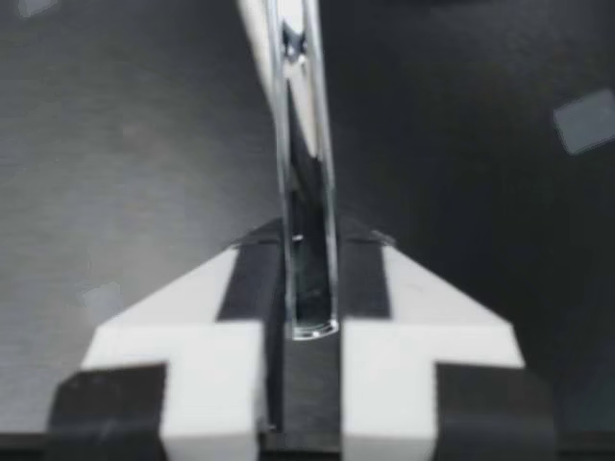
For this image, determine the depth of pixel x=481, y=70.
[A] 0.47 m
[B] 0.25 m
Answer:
[B] 0.25 m
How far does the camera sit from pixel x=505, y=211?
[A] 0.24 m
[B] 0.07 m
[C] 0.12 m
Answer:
[A] 0.24 m
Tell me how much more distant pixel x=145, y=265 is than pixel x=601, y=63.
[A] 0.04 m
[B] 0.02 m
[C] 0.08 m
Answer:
[A] 0.04 m
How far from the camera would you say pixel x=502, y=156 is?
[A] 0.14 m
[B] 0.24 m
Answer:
[B] 0.24 m
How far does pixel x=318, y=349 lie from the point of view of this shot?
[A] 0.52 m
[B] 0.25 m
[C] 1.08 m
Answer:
[B] 0.25 m
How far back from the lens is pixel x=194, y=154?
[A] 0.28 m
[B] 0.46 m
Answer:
[A] 0.28 m
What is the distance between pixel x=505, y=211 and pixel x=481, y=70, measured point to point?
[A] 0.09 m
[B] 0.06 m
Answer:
[B] 0.06 m
